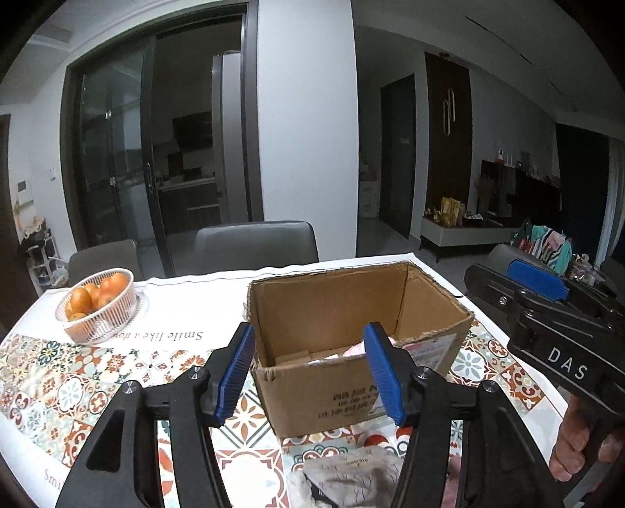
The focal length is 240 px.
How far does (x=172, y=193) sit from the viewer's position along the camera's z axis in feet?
9.45

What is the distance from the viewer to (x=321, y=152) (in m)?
1.28

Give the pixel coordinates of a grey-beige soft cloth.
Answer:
(351, 474)

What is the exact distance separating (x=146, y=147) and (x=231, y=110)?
59.6 centimetres

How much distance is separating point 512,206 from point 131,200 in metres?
4.29

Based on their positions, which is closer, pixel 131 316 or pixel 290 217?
pixel 131 316

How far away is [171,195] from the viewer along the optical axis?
2.89 metres

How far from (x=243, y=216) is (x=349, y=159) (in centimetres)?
75.8

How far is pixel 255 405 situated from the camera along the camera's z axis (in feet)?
0.94

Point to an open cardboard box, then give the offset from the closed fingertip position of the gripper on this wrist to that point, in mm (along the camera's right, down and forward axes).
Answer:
(422, 312), offset (160, 32, 180)

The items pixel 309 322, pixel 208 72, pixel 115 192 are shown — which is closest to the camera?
pixel 309 322

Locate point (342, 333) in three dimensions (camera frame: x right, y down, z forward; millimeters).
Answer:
(51, 104, 362)

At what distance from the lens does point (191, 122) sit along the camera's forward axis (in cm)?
262.7

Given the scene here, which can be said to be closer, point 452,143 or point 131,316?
point 131,316

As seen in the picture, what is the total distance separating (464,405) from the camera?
62 mm

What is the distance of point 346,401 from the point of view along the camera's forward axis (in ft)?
0.71

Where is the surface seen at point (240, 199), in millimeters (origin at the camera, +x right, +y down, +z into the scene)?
(-438, -419, 1445)

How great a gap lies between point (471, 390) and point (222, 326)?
44.7 cm

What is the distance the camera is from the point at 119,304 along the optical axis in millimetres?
396
